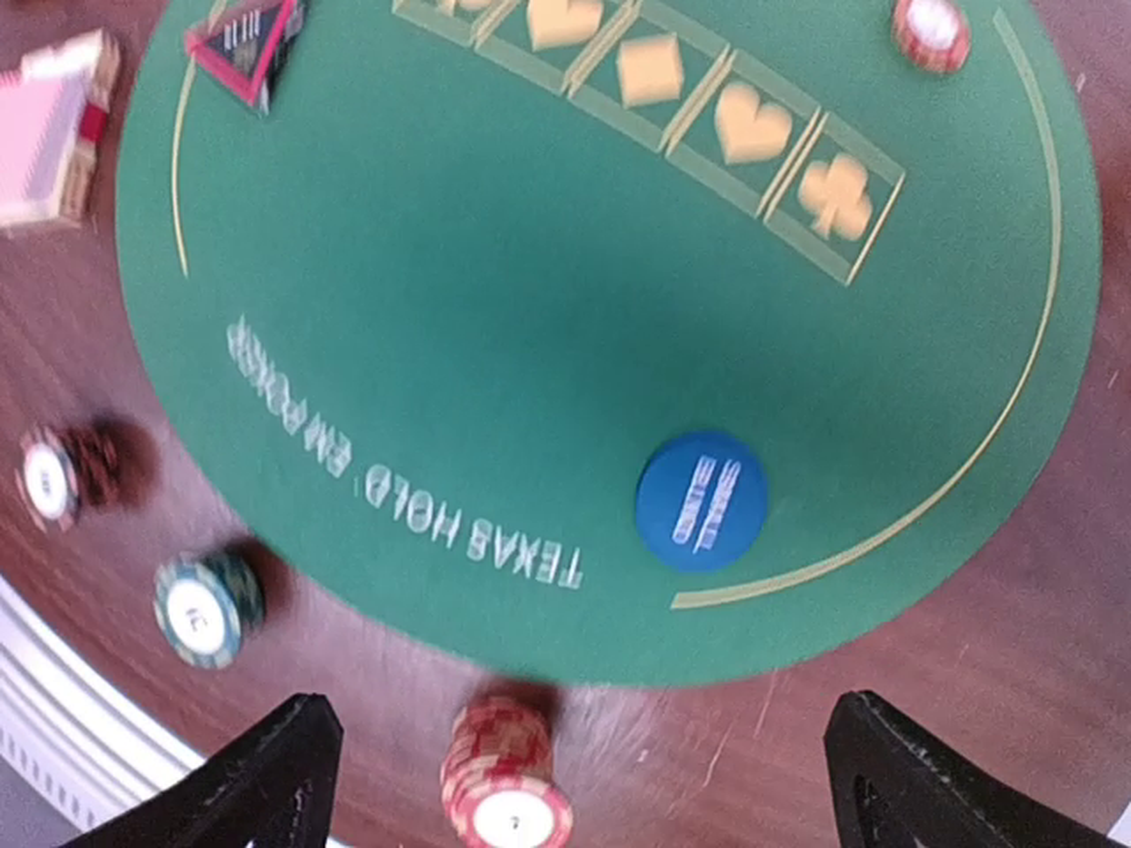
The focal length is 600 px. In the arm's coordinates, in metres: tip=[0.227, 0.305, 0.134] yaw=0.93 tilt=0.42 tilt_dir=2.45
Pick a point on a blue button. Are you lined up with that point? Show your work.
Blue button: at (704, 493)
Going straight down, the gripper lands at: (575, 572)
Offset right in the picture ≈ 0.048 m
Offset up in the picture ≈ 0.028 m
Picture right, in the arm's axes = (cos(yaw), sin(yaw)) = (cos(0.93), sin(0.93)) = (0.598, 0.802)
Picture up, in the arm's axes = (-sin(yaw), cos(yaw)) = (-0.802, 0.598)
Move = offset right × picture right + offset up × picture up = 0.048 × (0.598, 0.802) + 0.028 × (-0.802, 0.598) = (0.006, 0.055) m
Goal = tip + move = (0.227, 0.305) + (0.006, 0.055) = (0.233, 0.360) m
Distance to move = √(0.006² + 0.055²) = 0.055 m
Lined up (within 0.02 m)? 0.055 ≥ 0.02, so no
